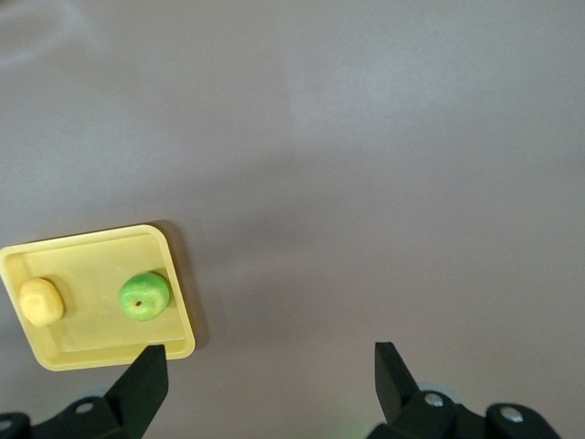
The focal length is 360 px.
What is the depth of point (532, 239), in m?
0.568
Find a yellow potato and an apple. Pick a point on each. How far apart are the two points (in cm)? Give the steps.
Yellow potato: pixel (41, 304), depth ≈ 62.8 cm
Apple: pixel (144, 296), depth ≈ 58.6 cm
Difference across the image ≈ 20.6 cm
Depth difference = 62.8 - 58.6 = 4.2 cm
Distance = sqrt(difference across the image^2 + depth difference^2) = sqrt(20.6^2 + 4.2^2) = 21.0 cm
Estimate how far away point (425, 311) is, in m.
0.619
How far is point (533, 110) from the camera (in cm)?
51.7
